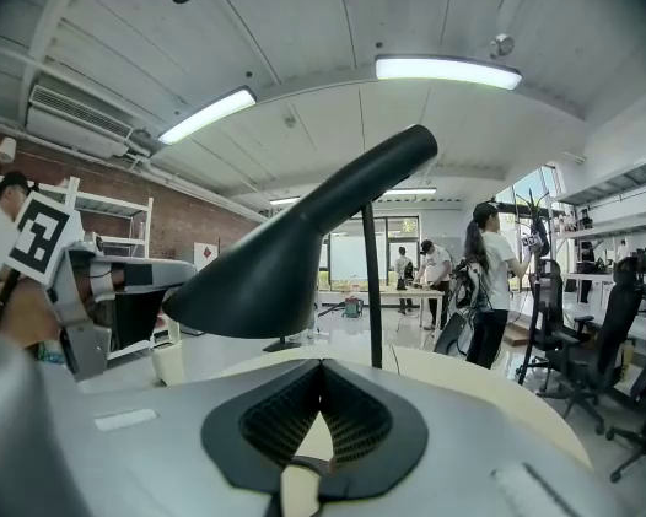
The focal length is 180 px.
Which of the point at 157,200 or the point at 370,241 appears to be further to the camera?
the point at 157,200

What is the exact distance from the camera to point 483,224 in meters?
1.068

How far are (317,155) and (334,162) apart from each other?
331 millimetres

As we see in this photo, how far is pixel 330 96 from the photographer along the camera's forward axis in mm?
1484

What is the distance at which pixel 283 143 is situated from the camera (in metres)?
2.218

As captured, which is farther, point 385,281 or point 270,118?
point 385,281

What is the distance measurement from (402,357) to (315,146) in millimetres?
2597

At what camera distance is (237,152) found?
7.622ft

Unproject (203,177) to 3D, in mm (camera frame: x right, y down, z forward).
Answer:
(-2120, -1464, 2848)

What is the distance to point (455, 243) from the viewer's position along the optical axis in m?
3.705

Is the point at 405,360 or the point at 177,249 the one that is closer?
the point at 405,360

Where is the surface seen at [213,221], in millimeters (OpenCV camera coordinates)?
(-2141, -738, 3300)

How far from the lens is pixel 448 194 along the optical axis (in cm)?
350.5

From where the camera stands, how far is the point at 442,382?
0.420 meters

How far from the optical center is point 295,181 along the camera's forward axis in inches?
124.19

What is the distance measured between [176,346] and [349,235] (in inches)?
168.38

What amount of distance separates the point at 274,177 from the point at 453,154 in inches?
115.37
